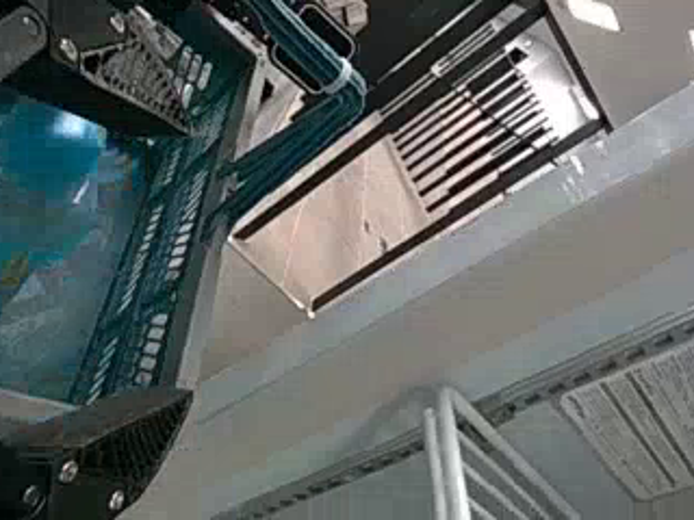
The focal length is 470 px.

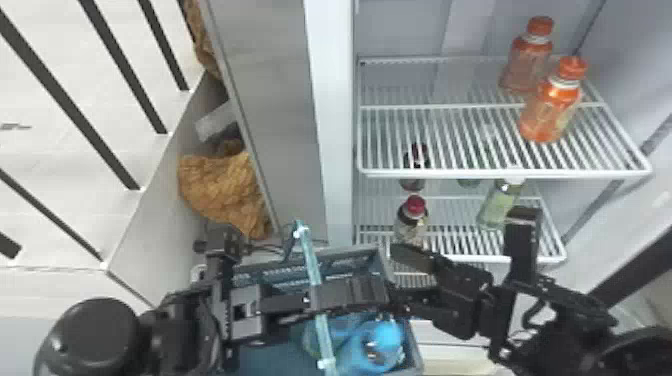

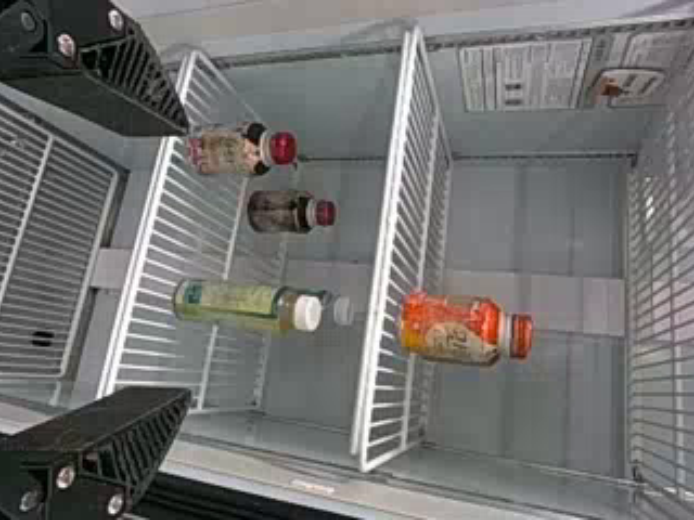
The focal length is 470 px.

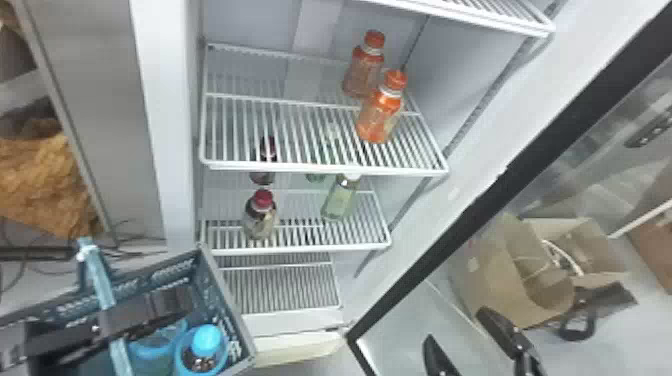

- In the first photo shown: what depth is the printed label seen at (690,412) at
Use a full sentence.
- Judging by eye, the printed label seen at (690,412) is 26.0cm from the camera.
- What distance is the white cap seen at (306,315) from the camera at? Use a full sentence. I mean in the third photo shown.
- The camera is separated from the white cap seen at (306,315) by 55.1cm.
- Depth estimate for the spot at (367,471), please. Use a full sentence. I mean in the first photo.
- Seen from the camera, the spot at (367,471) lies at a depth of 30.2cm.
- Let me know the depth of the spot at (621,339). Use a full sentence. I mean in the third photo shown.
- The camera sees the spot at (621,339) at a depth of 66.7cm.
